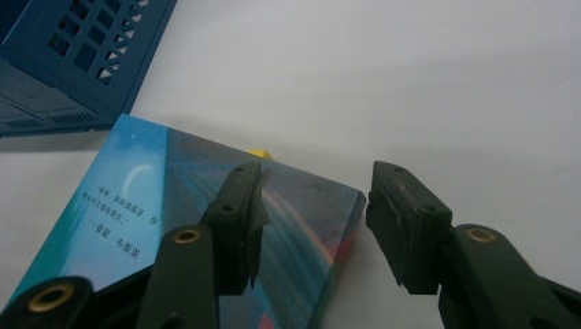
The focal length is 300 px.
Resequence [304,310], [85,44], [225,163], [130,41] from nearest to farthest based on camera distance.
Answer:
[304,310] → [225,163] → [85,44] → [130,41]

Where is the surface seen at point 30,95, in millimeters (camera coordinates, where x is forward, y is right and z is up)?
(229, -201, 54)

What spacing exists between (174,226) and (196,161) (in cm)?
3.5

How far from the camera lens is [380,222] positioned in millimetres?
91

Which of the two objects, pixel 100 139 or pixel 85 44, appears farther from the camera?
pixel 100 139

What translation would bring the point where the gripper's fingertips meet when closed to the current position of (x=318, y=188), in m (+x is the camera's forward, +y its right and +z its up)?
(0.013, 0.003, -0.003)

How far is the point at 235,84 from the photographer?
22.0 centimetres

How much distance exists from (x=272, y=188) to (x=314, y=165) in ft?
0.138

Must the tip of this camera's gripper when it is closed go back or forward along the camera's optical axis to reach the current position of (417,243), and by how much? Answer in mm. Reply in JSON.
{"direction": "back", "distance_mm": 41}

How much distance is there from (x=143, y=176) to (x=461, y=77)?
0.588 ft

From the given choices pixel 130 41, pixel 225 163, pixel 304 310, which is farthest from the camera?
pixel 130 41

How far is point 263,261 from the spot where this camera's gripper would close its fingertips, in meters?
0.039

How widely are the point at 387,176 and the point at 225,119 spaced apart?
0.479 ft

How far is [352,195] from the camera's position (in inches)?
4.72

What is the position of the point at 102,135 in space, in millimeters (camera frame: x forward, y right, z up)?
(263, -167, 27)

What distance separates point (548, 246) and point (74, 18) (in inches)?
12.31

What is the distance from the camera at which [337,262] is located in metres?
0.117

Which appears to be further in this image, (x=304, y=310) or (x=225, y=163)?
(x=225, y=163)

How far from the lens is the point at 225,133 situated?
20.4 cm

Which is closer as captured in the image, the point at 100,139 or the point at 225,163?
the point at 225,163

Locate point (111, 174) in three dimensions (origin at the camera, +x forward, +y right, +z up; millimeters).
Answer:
(177, -107, -6)

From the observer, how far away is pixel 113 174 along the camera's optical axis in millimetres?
177

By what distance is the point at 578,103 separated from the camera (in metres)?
0.129

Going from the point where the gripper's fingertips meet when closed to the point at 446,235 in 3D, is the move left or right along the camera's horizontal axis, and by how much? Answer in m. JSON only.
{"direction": "right", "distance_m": 0.028}

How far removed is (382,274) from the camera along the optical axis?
0.435 ft

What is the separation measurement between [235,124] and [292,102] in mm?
43

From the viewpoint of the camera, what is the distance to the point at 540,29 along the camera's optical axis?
0.148m
